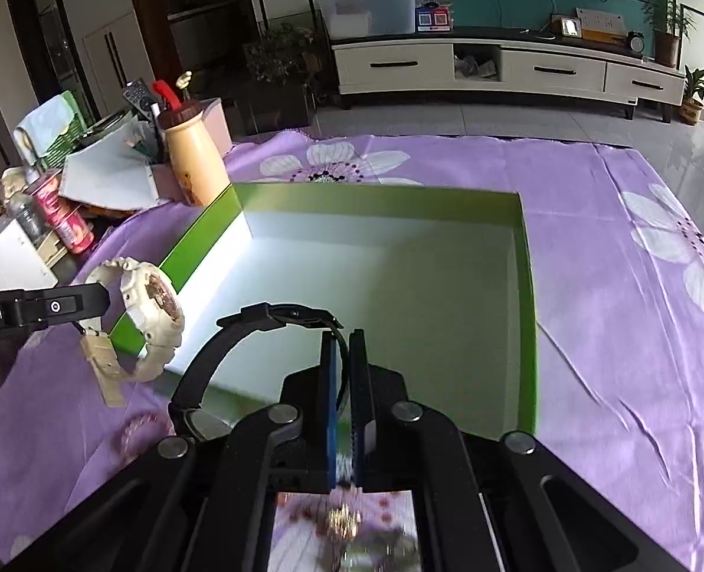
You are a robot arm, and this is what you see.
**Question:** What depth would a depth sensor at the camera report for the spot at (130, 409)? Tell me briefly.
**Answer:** Depth: 25.7 centimeters.

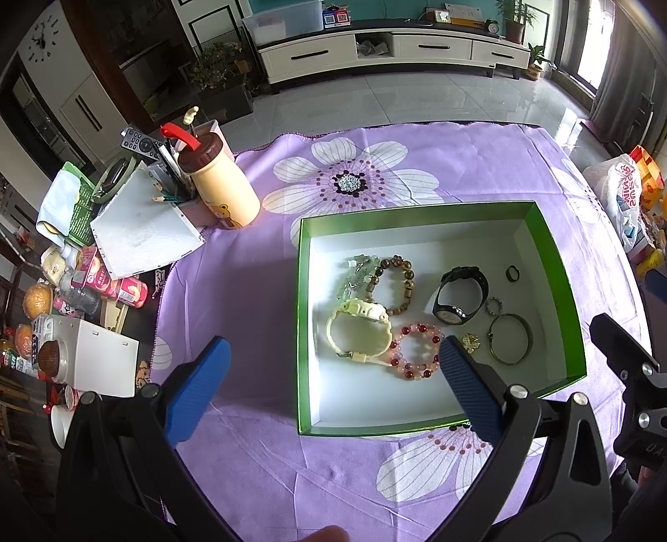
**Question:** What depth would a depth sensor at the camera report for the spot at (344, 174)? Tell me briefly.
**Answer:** Depth: 37.5 centimeters.

